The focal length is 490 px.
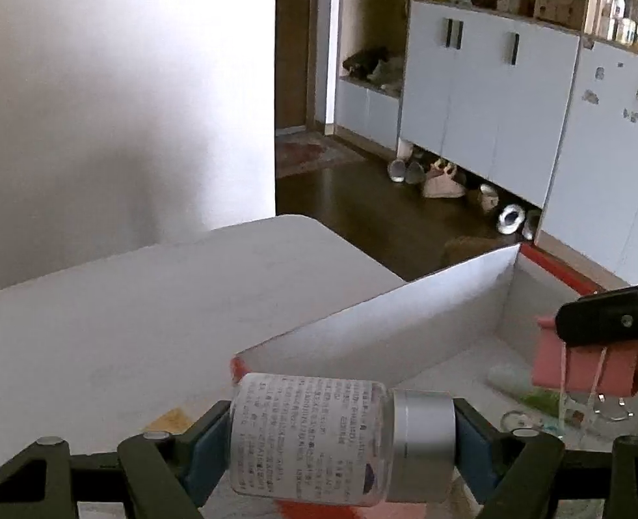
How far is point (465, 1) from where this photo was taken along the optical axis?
195.4 centimetres

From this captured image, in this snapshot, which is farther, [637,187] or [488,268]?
[637,187]

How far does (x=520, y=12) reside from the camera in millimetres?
1837

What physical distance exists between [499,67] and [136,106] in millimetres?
1455

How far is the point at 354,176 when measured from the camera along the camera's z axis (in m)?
2.450

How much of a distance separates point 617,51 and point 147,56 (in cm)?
148.1

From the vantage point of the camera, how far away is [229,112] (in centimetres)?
117.1

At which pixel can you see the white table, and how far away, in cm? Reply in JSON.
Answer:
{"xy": [54, 329], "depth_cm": 42.4}

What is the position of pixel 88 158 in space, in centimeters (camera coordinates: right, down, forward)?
(-52.5, -23.4, 99.8)

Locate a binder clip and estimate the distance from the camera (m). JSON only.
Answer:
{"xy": [587, 366], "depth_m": 0.184}

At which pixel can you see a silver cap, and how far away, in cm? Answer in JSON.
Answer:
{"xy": [423, 447], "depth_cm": 10.9}

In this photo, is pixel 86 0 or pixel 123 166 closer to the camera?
pixel 86 0

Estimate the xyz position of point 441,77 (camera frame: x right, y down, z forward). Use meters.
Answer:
(0.551, -0.843, 2.068)

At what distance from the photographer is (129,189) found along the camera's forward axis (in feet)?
3.604

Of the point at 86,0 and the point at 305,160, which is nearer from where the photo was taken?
the point at 86,0

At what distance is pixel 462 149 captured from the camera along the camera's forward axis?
2107 mm

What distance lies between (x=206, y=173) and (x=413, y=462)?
1.179m

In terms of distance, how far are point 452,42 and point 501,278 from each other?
74.15 inches

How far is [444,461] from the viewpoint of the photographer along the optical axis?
10.7 centimetres

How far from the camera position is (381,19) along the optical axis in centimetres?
253.4
